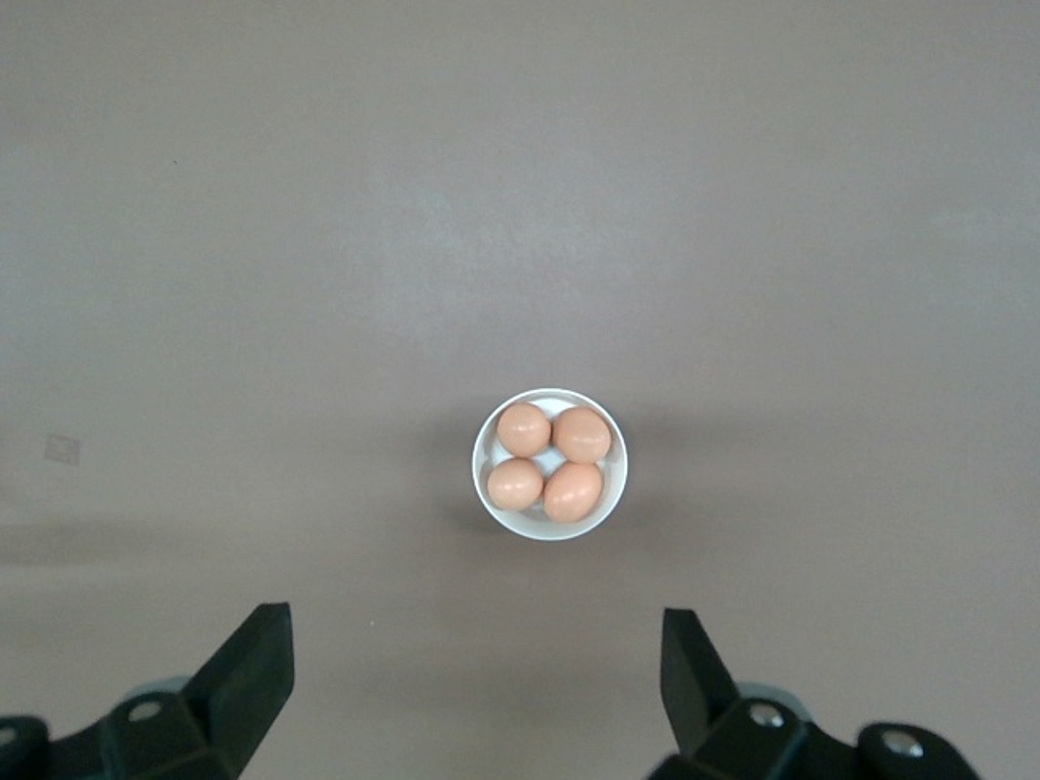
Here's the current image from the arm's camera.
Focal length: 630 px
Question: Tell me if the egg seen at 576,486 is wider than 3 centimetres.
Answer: yep

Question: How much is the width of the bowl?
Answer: 12.1 centimetres

